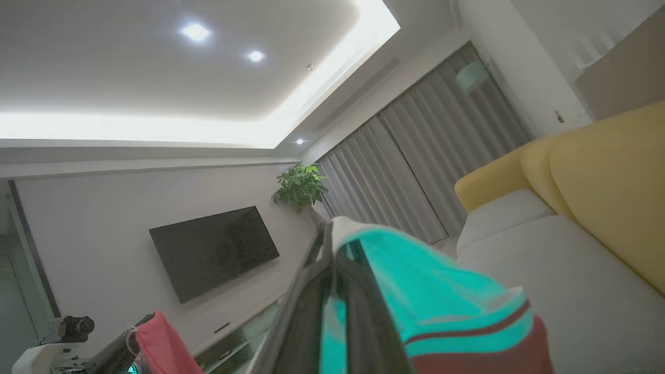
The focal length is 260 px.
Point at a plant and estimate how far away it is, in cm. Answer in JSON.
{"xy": [298, 187], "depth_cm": 377.6}
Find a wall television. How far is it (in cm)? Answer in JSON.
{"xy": [215, 250], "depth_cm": 265.1}
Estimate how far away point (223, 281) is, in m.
2.545
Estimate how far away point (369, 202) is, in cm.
415.3
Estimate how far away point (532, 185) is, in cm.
200.7
